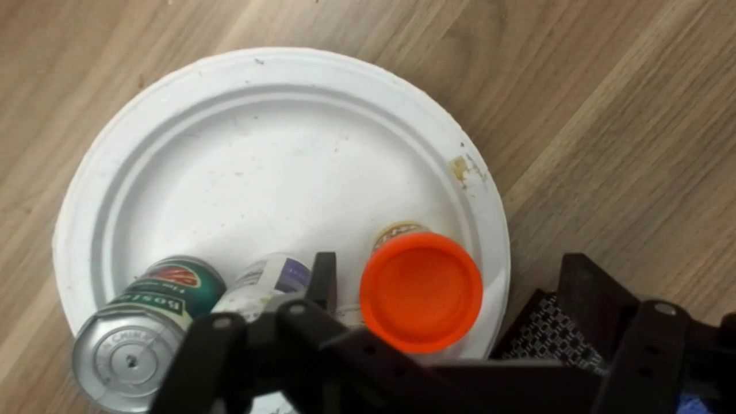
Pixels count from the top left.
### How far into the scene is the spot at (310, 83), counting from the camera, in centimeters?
18.4

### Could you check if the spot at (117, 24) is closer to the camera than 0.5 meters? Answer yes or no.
yes

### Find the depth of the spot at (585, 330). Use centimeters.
14.1

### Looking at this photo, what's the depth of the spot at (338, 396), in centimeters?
9.6

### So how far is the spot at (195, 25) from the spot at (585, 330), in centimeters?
20.8

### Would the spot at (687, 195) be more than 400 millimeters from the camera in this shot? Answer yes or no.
no

